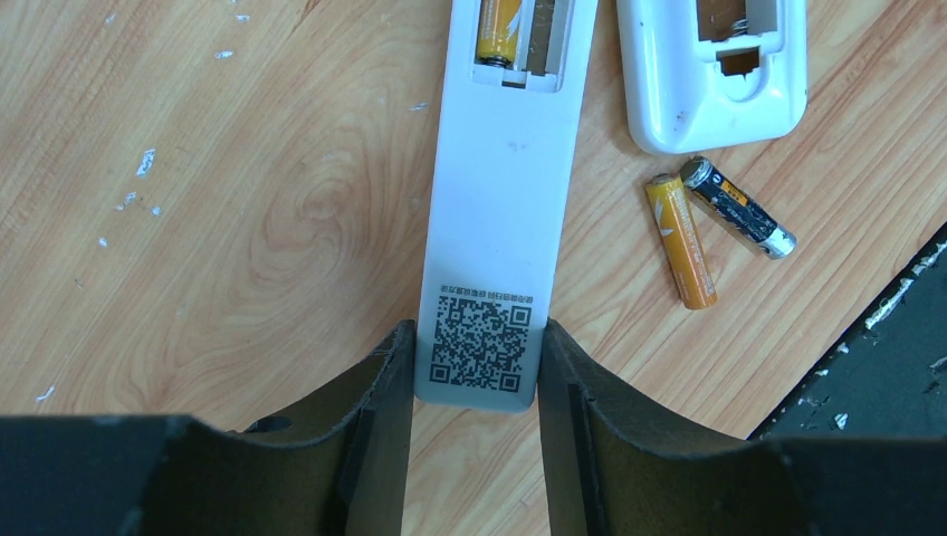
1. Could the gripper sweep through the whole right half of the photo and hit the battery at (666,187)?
Yes
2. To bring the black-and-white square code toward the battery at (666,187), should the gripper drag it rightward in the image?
Yes
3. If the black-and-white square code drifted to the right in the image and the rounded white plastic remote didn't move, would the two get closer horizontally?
Yes
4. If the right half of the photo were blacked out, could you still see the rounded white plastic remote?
No
